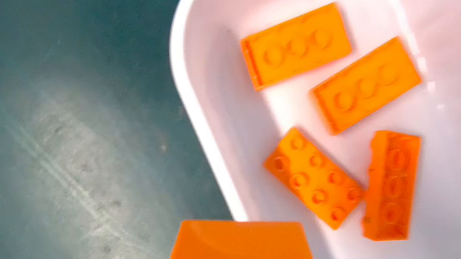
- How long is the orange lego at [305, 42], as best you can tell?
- 6.5 centimetres
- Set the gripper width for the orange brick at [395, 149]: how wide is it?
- 3.0 centimetres
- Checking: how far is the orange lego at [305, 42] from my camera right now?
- 19.9 centimetres
